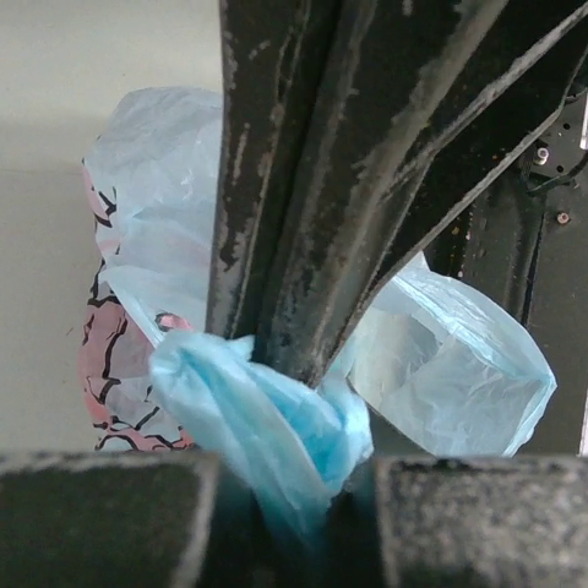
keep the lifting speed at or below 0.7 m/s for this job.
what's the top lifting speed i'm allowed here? the top lifting speed is 0.7 m/s.
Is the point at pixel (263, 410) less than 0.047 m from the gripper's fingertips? No
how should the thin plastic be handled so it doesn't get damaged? pull it slowly and gently, since thin plastic can tear or snag on rough edges.
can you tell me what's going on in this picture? a worn black gripper is pinching part of a thin plastic bag, with more of the plastic spread out behind it against a pale surface and some dark hardware on the right.
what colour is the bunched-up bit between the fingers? it's light blue.
